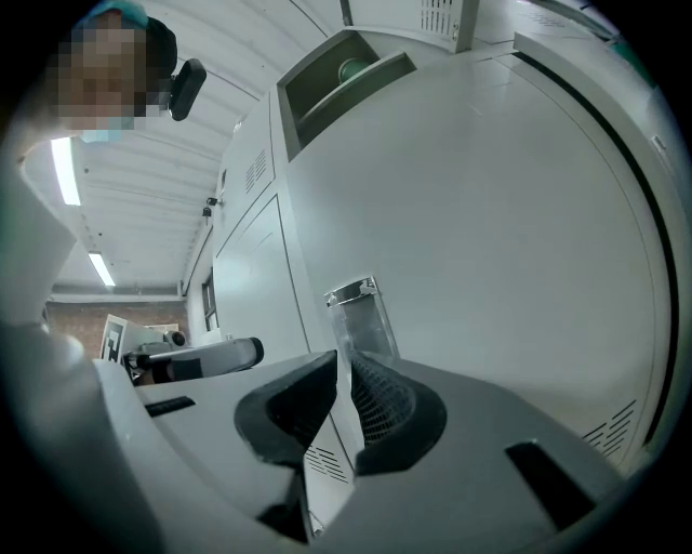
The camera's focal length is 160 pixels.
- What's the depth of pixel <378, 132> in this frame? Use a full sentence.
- Pixel <378, 132> has a depth from the camera of 11.4 cm.
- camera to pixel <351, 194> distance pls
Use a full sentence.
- Pixel <351, 194> is at a depth of 12.7 cm.
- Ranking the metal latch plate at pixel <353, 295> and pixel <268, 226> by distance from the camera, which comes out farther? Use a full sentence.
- Checking the metal latch plate at pixel <353, 295> against pixel <268, 226>, the farther from the camera turns out to be pixel <268, 226>.
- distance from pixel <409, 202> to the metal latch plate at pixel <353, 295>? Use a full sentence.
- distance from pixel <409, 202> to the metal latch plate at pixel <353, 295> is roughly 7.7 cm
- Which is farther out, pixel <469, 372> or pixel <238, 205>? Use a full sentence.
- Between pixel <469, 372> and pixel <238, 205>, the more distant from the lens is pixel <238, 205>.
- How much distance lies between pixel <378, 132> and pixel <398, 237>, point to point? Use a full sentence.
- A string stretched from pixel <378, 132> to pixel <398, 237> would measure 9.9 cm.
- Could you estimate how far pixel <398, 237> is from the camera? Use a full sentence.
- The estimated depth of pixel <398, 237> from the camera is 10.5 cm.
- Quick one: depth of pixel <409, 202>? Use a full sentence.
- The depth of pixel <409, 202> is 10.1 cm.
